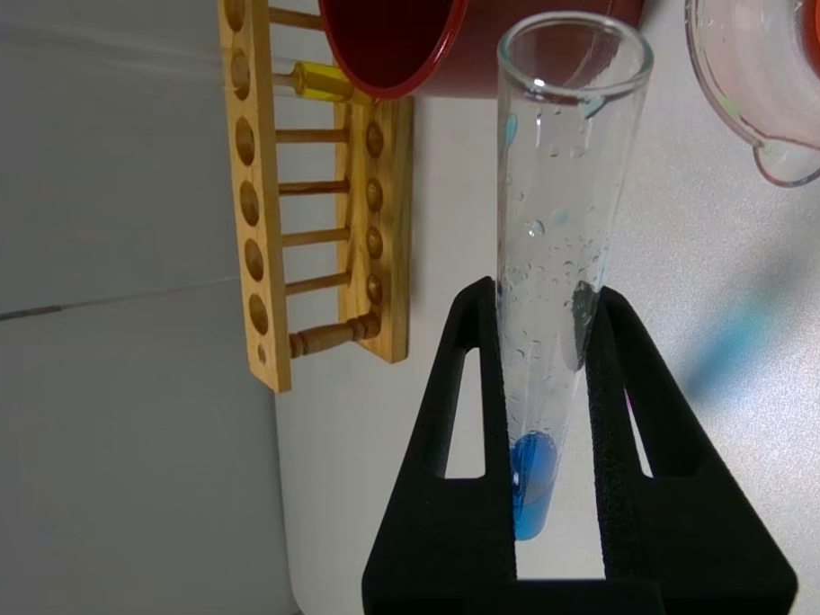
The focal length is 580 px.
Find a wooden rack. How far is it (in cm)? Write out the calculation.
Location: (368, 136)
Endpoints: (235, 197), (410, 182)
Apparent size = sqrt((410 - 235)**2 + (197 - 182)**2) = 176 px
Real size ~ 9.2 cm
Distance from the camera = focal length * real size / apparent size = 580 * 9.2 / 176 = 30.3 cm
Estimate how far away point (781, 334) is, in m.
0.195
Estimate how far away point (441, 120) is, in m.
0.302
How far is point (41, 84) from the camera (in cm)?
37.9
